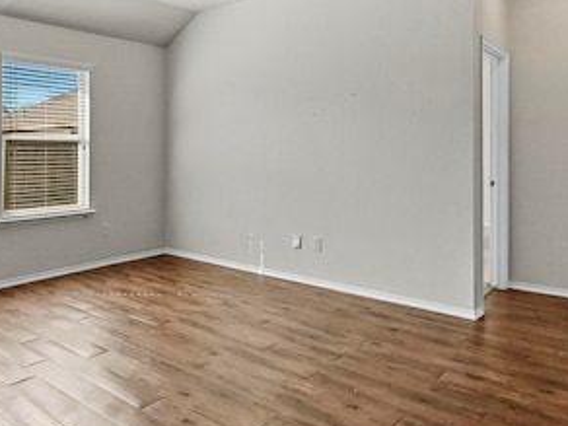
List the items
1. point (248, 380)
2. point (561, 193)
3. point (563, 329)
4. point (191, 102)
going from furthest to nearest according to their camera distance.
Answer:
point (191, 102)
point (561, 193)
point (563, 329)
point (248, 380)

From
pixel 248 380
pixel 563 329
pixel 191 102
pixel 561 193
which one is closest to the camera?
pixel 248 380

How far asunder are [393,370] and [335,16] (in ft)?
10.0

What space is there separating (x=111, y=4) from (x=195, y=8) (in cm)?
102

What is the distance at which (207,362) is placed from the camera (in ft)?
10.5

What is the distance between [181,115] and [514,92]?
139 inches

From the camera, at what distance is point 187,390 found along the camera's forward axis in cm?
284

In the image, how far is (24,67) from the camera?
15.2 ft

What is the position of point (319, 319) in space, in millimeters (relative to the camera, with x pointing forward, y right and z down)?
(4002, 242, 780)

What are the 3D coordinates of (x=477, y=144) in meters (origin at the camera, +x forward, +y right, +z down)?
(3.96, 1.44, -0.54)

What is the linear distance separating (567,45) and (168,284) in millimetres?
4176

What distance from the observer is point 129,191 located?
5.74 meters

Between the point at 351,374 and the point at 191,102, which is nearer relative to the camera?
the point at 351,374

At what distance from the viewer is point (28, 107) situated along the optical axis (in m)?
4.74

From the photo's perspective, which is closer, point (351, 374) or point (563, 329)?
point (351, 374)

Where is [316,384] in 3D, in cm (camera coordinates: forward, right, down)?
(297, 15, 92)

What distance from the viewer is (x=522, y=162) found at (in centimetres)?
486

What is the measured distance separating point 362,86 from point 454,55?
810mm

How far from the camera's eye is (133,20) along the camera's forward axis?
5.16m

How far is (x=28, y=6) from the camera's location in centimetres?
432

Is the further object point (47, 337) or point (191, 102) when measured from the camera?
point (191, 102)

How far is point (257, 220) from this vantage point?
5.33 metres

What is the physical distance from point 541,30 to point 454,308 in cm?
262
